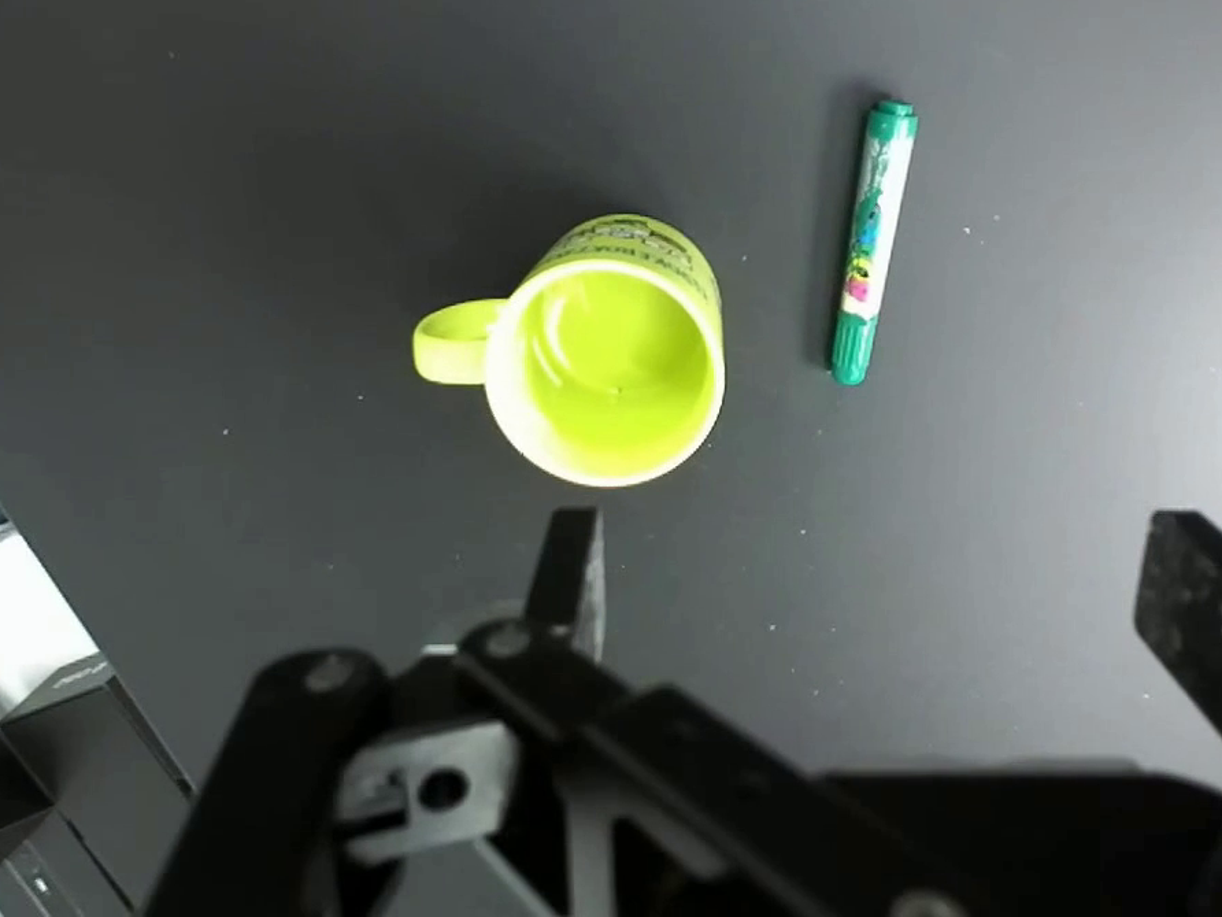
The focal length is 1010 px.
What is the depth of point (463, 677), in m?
0.111
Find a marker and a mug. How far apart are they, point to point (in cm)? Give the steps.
Marker: at (874, 243), depth: about 41.5 cm
Mug: at (615, 374), depth: about 45.3 cm
Gap in the image plane: about 12.1 cm
Depth gap = 45.3 - 41.5 = 3.8 cm
Total distance = sqrt(gap in the image plane^2 + depth gap^2) = sqrt(12.1^2 + 3.8^2) = 12.7 cm
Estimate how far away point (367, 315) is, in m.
0.454
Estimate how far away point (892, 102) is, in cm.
41.1
